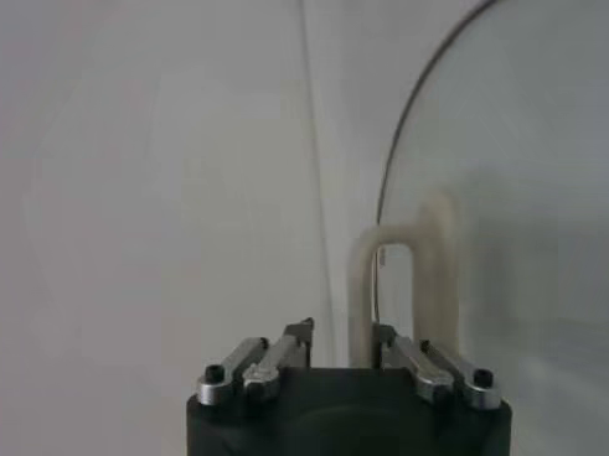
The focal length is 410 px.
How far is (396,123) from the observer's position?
12.05 inches

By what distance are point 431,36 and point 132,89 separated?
0.403 m

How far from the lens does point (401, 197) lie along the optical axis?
12.34 inches

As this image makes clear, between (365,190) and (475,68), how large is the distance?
0.607 feet

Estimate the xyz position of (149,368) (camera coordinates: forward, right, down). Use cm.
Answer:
(53.6, -20.1, 18.3)

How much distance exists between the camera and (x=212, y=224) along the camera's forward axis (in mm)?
541

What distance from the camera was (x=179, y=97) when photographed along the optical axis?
1.729 feet

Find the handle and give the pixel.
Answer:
[360, 279]

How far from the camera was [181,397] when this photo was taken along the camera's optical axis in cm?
54.4

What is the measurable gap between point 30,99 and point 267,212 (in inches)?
12.31

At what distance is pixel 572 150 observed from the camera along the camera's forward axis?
0.159m

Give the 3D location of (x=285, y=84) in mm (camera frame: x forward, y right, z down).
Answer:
(548, -24, -191)

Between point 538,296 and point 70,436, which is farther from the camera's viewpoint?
point 70,436

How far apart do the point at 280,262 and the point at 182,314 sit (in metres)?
0.144

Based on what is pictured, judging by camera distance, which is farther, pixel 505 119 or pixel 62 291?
pixel 62 291

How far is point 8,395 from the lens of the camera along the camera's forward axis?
0.510 meters

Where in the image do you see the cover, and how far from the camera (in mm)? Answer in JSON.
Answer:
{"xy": [543, 223], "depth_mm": 177}

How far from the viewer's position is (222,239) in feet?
1.784

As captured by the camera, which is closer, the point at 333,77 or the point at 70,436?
the point at 333,77
